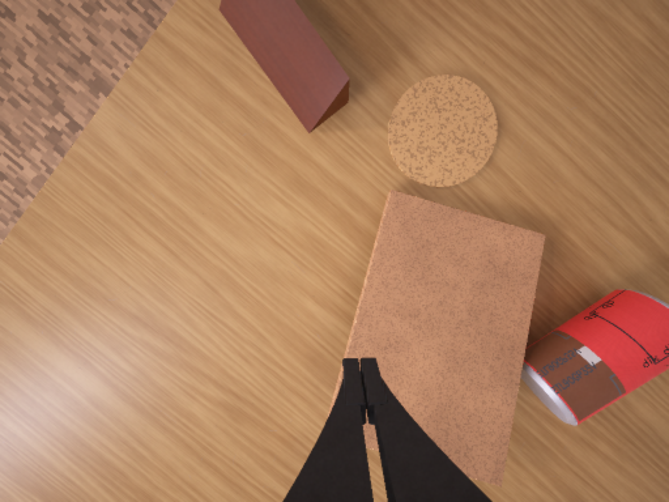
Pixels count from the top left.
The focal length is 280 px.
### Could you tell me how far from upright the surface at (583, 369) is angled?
54°

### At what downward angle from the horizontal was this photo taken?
84°

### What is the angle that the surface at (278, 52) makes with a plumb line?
46°

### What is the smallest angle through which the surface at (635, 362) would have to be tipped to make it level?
10°

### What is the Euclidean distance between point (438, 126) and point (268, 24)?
17.7 cm

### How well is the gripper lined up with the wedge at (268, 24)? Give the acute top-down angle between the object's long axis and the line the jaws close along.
55°

